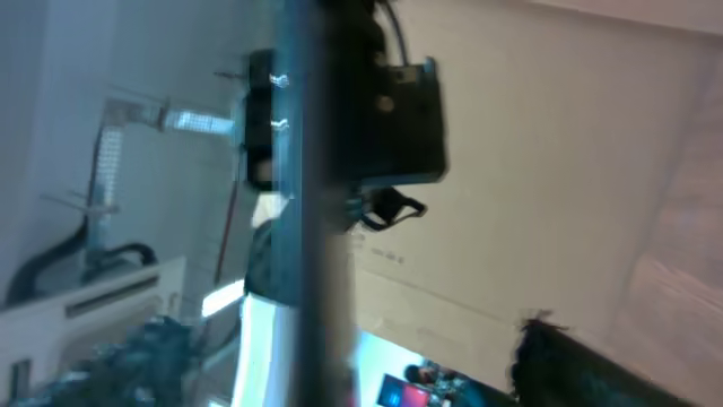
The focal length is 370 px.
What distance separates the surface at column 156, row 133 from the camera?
roughly 237.9 cm
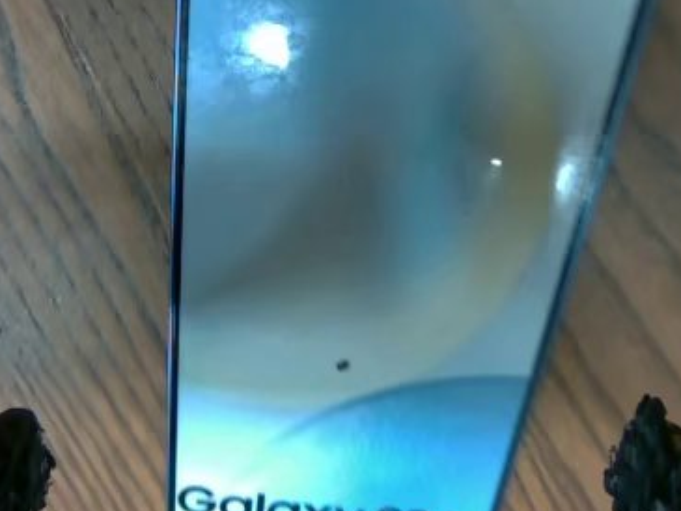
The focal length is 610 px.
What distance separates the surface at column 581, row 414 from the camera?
roughly 13.9 cm
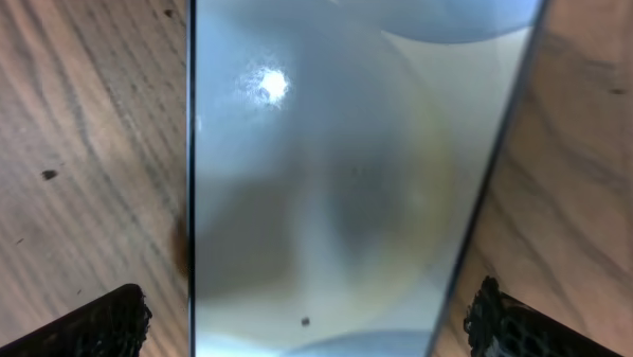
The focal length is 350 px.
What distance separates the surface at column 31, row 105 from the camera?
roughly 9.0 cm
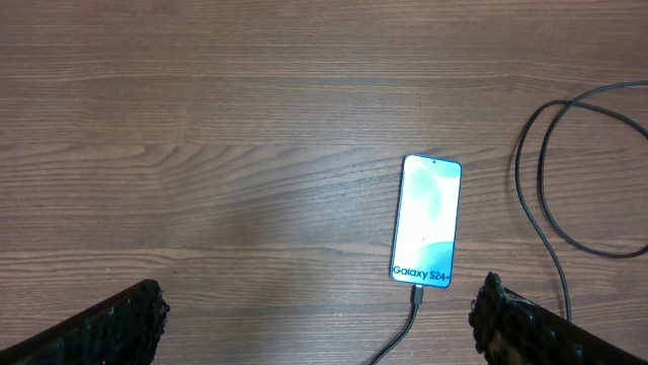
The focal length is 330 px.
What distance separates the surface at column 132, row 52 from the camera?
roughly 40.7 cm
